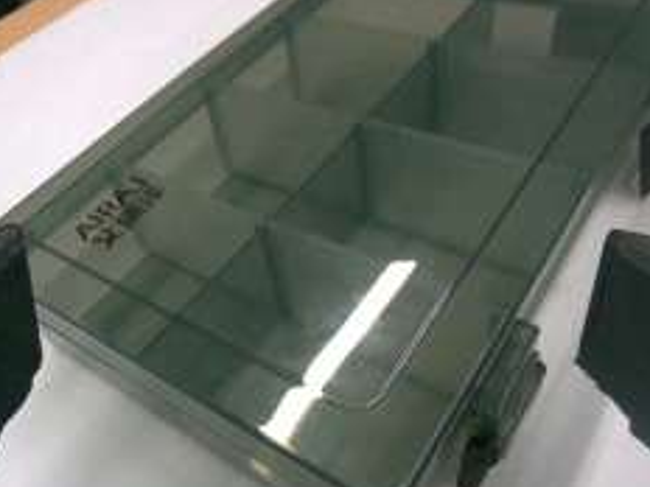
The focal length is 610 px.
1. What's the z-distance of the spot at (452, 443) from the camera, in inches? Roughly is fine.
Around 5 in.
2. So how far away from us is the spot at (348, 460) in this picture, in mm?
Around 152 mm.
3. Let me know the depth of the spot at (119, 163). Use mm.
Around 184 mm.
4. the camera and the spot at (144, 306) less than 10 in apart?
Yes.
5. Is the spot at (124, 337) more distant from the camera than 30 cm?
No.
